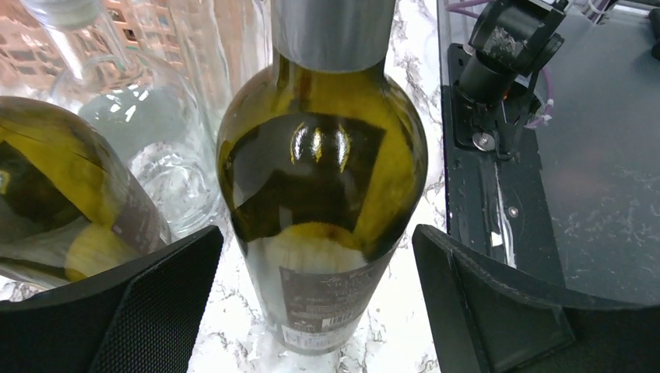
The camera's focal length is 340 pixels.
Would a block dropped immediately to the image-left of the wine bottle at column 83, row 223 crowd the space between the wine bottle at column 83, row 223 and the silver cap at column 331, row 33?
Options: no | yes
Answer: no
From the wrist camera's view, which side of the wine bottle at column 83, row 223 faces toward the gripper: right or left?
Options: right | left
Answer: right
